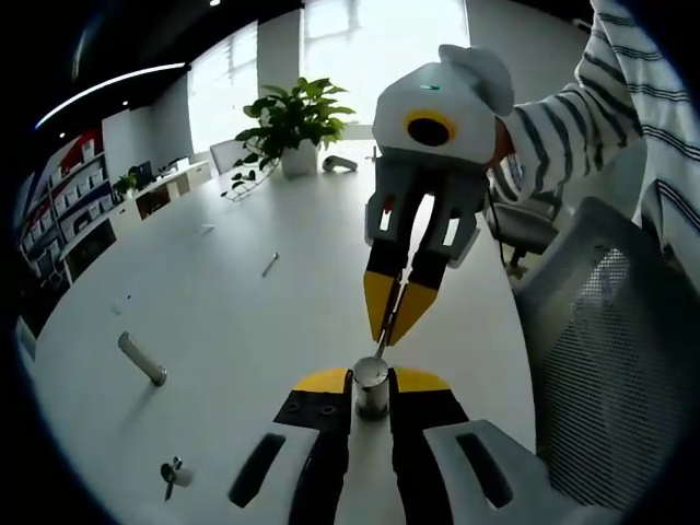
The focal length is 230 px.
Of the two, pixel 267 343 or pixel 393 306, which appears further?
pixel 267 343

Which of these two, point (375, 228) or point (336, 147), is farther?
point (336, 147)

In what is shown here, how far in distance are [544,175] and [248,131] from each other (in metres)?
0.788

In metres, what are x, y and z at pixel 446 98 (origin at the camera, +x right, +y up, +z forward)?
(0.040, 0.085, 0.089)

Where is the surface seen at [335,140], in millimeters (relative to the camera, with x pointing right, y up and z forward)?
(-126, 514, 832)

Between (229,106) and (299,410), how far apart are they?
146.38 inches

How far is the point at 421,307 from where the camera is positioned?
0.471ft

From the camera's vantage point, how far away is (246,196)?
60.1cm

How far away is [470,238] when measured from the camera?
0.457ft

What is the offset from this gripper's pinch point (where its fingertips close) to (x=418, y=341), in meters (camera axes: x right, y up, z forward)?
(0.045, -0.012, 0.091)

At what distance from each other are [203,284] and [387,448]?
0.313 m

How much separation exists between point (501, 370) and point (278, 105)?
860 mm

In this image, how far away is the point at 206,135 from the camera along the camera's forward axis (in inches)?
100.94

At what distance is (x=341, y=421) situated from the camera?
2.78 inches

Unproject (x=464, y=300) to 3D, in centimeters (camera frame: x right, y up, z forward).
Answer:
(11.2, -3.8, 24.8)

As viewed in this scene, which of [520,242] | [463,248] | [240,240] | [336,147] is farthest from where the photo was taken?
[336,147]

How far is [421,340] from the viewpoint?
208 millimetres

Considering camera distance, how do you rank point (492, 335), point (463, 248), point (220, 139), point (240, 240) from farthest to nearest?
point (220, 139) > point (240, 240) > point (492, 335) > point (463, 248)

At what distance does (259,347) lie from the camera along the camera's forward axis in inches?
7.94

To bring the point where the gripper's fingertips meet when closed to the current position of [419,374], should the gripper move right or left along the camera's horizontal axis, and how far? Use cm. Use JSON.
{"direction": "right", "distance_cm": 2.2}

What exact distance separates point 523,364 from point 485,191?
0.165 metres

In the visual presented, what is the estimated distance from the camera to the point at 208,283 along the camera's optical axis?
0.279 metres

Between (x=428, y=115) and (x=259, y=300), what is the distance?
25.3 centimetres

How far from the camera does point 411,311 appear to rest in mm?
145

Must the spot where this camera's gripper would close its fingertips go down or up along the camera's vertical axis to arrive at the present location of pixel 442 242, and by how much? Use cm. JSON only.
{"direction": "up", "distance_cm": 7.5}

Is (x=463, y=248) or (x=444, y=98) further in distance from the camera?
(x=463, y=248)

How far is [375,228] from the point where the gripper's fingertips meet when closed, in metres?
0.095
